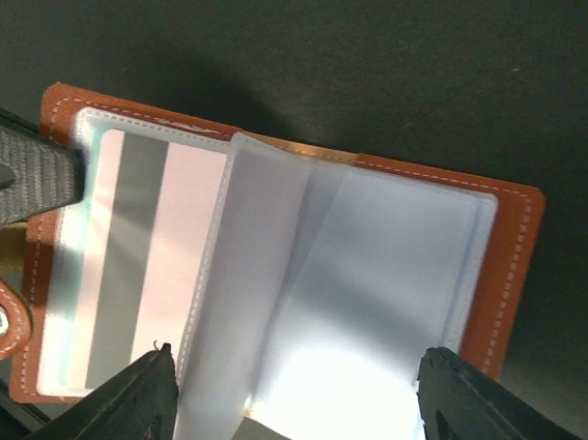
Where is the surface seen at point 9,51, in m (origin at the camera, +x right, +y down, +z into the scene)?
(-0.135, -0.080, 0.190)

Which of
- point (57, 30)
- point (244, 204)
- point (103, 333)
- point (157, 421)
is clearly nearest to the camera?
point (157, 421)

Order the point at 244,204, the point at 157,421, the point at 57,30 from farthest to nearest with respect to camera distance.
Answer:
the point at 57,30 > the point at 244,204 > the point at 157,421

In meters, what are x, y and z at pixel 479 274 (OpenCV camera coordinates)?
(0.056, 0.017, 0.123)

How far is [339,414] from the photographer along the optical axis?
13.5cm

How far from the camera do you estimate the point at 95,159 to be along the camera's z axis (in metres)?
0.117

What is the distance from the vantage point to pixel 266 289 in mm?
133

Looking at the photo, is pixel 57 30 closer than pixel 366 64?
No

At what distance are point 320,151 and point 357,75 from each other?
1.15 inches

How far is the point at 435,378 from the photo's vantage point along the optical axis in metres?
0.085

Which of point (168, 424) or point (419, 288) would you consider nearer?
point (168, 424)

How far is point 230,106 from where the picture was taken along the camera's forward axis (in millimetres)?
155

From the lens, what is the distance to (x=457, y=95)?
130 mm

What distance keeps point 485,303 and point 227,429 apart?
0.093 meters

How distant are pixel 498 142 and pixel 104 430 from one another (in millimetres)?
127

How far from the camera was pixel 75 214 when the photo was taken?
11.9 cm

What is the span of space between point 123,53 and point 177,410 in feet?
0.475

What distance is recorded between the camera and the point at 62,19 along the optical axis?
7.08 inches

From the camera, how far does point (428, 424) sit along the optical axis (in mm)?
88

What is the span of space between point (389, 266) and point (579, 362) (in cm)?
6.3

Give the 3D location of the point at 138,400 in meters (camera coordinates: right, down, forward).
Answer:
(-0.028, 0.032, 0.071)

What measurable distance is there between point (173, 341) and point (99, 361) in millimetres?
25
